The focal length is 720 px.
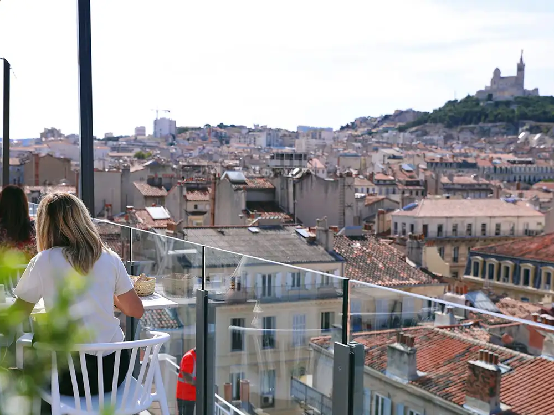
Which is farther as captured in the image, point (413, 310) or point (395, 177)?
point (395, 177)

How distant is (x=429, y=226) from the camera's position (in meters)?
39.2

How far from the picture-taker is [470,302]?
23.9 m

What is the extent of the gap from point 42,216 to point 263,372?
3.24 feet

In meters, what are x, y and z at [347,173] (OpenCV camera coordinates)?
(3.20, -1.54, 32.67)

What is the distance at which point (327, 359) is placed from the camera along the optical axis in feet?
7.65

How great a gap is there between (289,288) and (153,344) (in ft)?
2.28

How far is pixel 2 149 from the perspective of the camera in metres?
7.66

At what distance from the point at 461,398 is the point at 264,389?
0.76 m

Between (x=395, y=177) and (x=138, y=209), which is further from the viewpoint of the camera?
(x=395, y=177)

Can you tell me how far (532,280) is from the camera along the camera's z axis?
30.8 m

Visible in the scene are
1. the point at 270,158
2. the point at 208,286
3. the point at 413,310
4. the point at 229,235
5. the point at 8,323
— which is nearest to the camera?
the point at 8,323

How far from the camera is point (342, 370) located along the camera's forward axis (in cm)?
225

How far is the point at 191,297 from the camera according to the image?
3.24 meters

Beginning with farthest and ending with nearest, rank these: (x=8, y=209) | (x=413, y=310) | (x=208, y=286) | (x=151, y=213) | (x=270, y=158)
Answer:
1. (x=270, y=158)
2. (x=151, y=213)
3. (x=8, y=209)
4. (x=208, y=286)
5. (x=413, y=310)

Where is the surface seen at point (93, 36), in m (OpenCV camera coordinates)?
(-1.25, -1.17, 4.90)

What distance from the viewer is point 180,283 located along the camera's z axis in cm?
332

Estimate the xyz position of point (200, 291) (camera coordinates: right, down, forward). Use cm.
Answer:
(-34, 37, 316)

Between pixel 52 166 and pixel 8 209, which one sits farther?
pixel 52 166

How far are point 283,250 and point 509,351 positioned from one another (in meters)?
20.8

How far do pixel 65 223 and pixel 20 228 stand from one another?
1.51m

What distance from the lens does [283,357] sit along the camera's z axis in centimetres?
259

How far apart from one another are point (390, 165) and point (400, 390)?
246 ft
